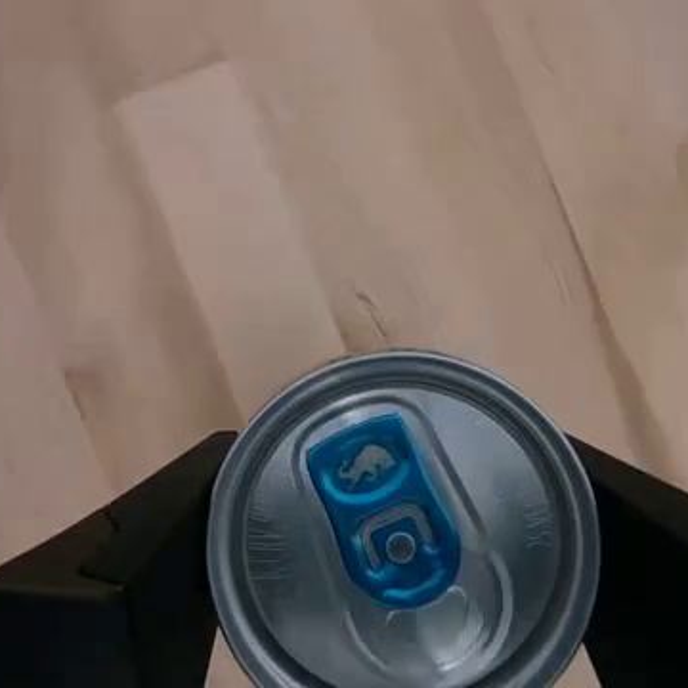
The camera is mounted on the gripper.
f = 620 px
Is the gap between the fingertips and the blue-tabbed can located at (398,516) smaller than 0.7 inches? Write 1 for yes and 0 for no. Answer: 0
